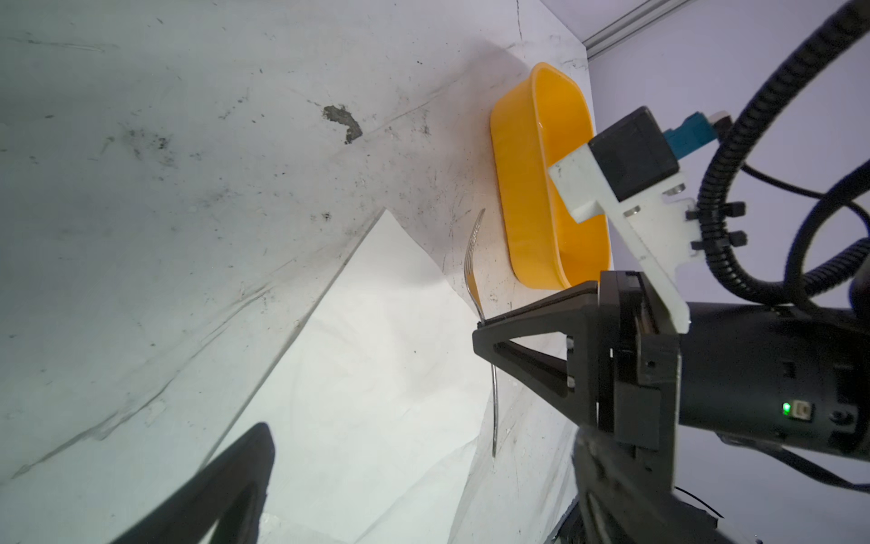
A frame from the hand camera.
Prompt: gripper to the yellow tub at (x=551, y=250): go left or go right?
Response: My answer: right.

Prompt: If the end effector travels 0.1m straight along where it's pointed, does it stop short of the yellow tub at (x=551, y=250)? (Y/N)
Response: Y

